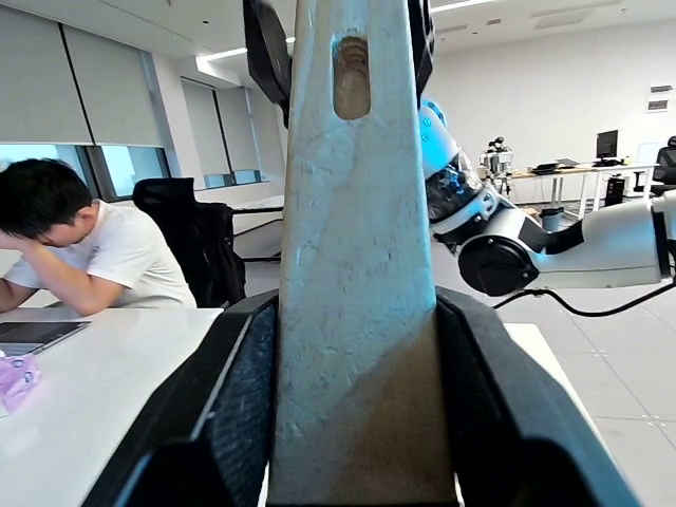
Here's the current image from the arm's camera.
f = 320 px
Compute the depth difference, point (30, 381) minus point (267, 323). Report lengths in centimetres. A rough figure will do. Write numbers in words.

fifty-one centimetres

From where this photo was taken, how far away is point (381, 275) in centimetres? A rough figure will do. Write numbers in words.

eight centimetres

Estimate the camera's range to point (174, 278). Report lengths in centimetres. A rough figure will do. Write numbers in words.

one hundred five centimetres

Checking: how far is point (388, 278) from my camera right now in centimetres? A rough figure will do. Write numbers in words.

eight centimetres

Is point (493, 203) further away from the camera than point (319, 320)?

yep

